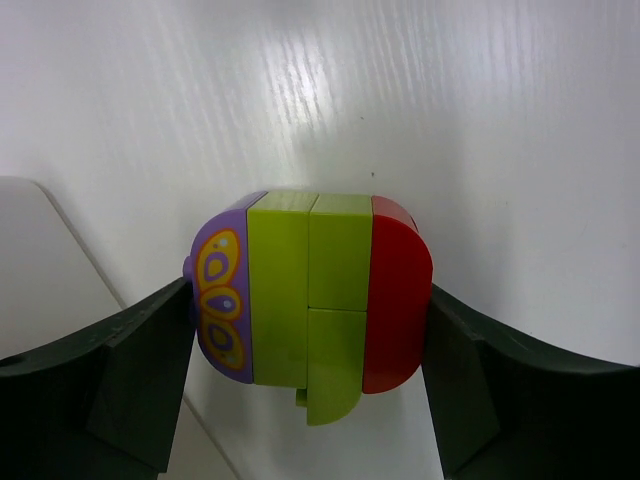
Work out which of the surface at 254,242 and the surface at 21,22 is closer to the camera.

The surface at 254,242.

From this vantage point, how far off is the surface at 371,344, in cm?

12.7 cm.

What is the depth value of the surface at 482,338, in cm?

8.8 cm.

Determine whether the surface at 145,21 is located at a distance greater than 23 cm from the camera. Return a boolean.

False

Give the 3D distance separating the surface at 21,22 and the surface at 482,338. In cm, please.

19.0 cm.

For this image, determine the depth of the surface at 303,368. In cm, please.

13.1 cm.

